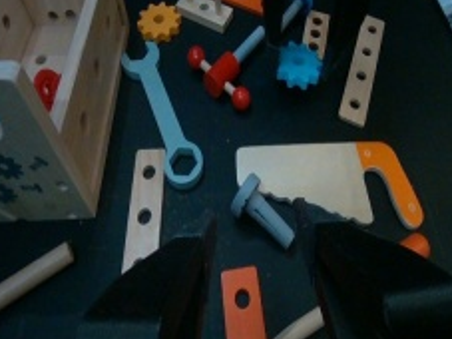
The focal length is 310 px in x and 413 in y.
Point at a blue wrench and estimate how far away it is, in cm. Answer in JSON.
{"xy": [146, 70], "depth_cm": 35.9}
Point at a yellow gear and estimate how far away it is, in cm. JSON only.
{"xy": [158, 22], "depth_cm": 40.2}
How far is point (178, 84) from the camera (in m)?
0.363
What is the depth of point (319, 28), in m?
0.413
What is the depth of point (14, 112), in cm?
19.7
